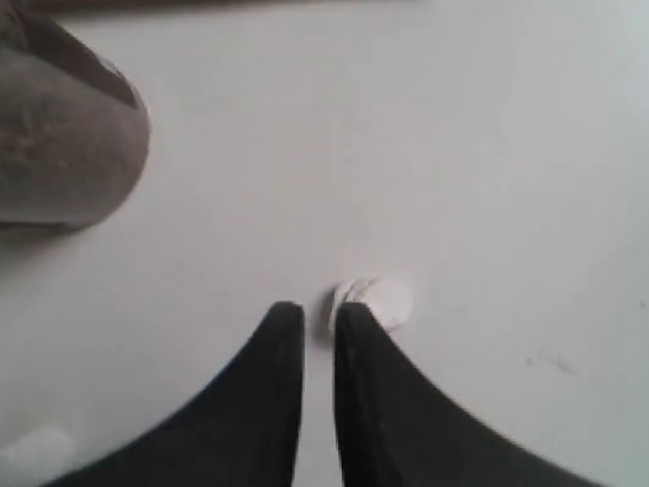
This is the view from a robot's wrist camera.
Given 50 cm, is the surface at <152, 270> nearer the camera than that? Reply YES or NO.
YES
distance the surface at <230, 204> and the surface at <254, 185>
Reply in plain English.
The 3D distance between the surface at <230, 204> and the surface at <254, 185> comes to 1.2 cm.
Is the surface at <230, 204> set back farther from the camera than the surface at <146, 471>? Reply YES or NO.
YES
